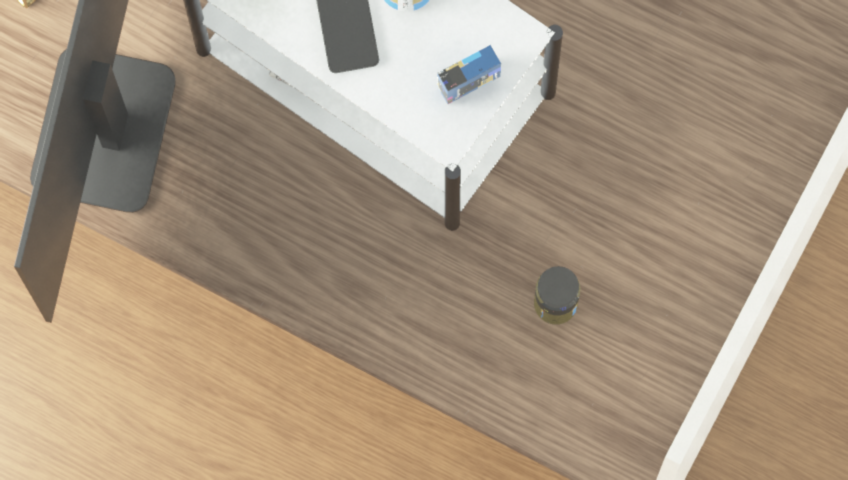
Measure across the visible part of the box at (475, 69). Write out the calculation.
Real size ≈ 8.6 cm
Edge pixels: (440, 89), (498, 58)
Size in pixels = √((498 − 440)² + (89 − 58)²) = 66 px
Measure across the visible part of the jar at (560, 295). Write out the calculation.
Real size ≈ 6.0 cm
Edge pixels: (535, 291), (578, 298)
Size in pixels = √((578 − 535)² + (298 − 291)²) = 44 px
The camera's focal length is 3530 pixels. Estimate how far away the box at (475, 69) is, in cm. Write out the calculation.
Distance = focal length × real size / size in pixels = 3530 × 8.6 / 66 = 460.0 cm
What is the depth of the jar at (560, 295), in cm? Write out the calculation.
Distance = focal length × real size / size in pixels = 3530 × 6.0 / 44 = 481.4 cm
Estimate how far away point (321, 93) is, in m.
4.827
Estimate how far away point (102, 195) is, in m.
4.953
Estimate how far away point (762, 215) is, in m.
4.952
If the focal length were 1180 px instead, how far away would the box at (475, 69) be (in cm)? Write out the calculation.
Distance = focal length × real size / size in pixels = 1180 × 8.6 / 66 = 153.8 cm
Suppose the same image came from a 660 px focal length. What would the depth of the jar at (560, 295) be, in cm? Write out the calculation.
Distance = focal length × real size / size in pixels = 660 × 6.0 / 44 = 90.0 cm
